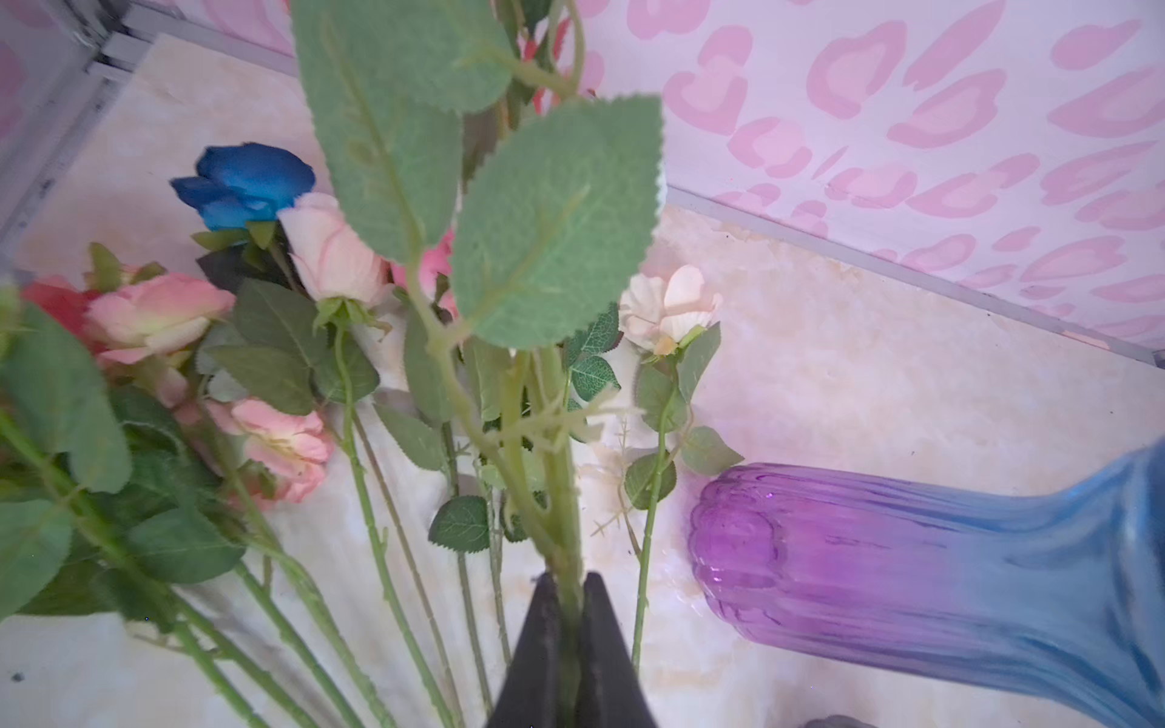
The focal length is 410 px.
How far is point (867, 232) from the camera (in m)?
0.425
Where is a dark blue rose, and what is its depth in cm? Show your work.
Position in the image: (245, 182)
Endpoints: (203, 220), (281, 148)
Size in the image = √((281 - 203)² + (220 - 148)²) = 106 px
Actual size ≈ 5.9 cm
Distance = focal length × actual size / size in the image = 410 × 5.9 / 106 = 22.8 cm
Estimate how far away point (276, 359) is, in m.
0.207
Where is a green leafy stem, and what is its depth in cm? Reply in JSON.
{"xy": [557, 535], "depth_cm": 8.0}
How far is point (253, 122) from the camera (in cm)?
30.2
